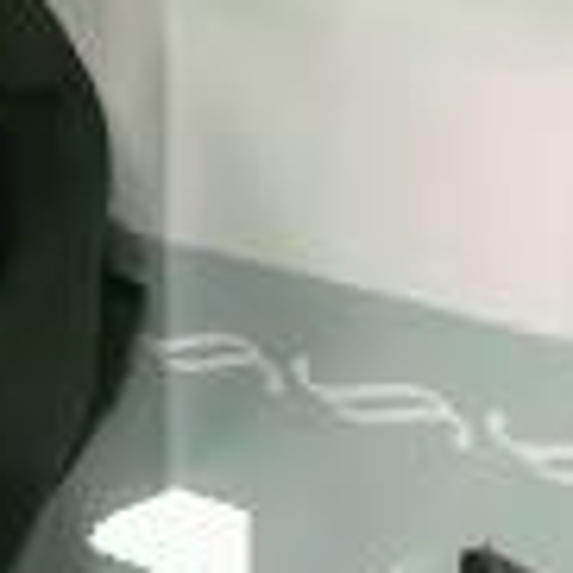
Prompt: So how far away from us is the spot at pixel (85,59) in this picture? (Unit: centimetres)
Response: 25.9 cm

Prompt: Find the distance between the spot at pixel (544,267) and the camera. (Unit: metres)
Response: 0.228 m

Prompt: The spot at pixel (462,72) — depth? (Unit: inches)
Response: 8.8 in

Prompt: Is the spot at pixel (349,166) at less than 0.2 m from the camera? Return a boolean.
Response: false

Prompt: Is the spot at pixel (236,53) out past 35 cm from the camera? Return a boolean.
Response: false

